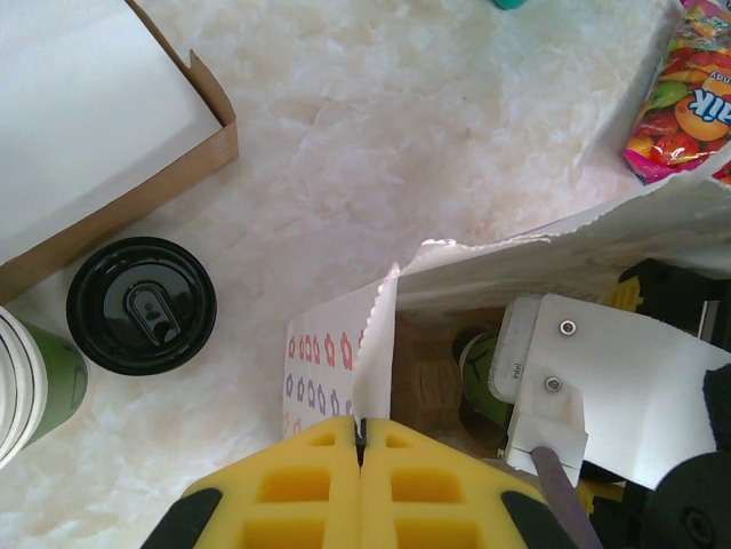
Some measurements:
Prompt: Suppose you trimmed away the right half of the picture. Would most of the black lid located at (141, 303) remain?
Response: Yes.

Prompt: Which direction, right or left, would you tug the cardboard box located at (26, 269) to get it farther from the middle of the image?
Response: Left.

